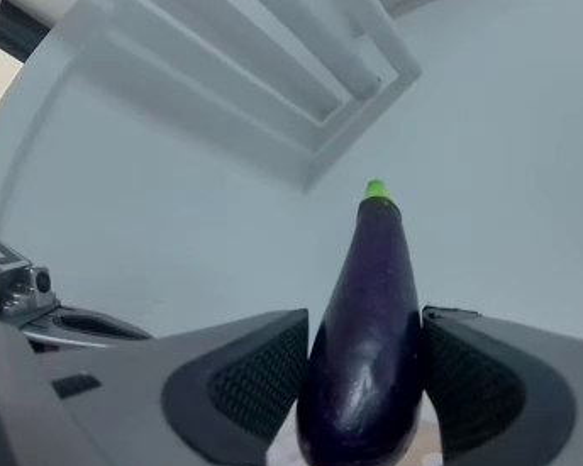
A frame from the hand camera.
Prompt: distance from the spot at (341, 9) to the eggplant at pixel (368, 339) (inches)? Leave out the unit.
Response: 65.8

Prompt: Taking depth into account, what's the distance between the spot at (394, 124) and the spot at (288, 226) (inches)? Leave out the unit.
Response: 22.8

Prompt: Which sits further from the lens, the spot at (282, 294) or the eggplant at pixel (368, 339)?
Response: spot at (282, 294)

